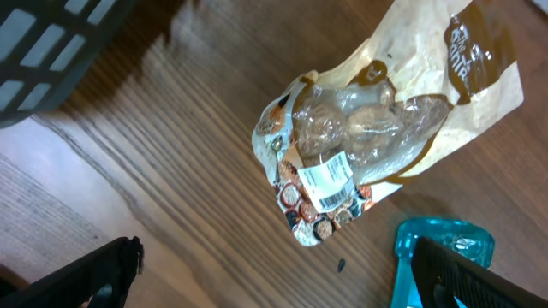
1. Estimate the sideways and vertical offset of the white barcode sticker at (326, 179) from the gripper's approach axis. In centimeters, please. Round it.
Move 4 centimeters to the right and 4 centimeters down.
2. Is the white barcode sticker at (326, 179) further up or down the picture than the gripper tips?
The white barcode sticker at (326, 179) is further up in the picture.
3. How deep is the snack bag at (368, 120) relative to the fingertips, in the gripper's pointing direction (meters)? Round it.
Roughly 0.12 meters.
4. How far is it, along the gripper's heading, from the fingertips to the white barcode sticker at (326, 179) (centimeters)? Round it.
Approximately 11 centimeters.
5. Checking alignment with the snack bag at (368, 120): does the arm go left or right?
The snack bag at (368, 120)? right.
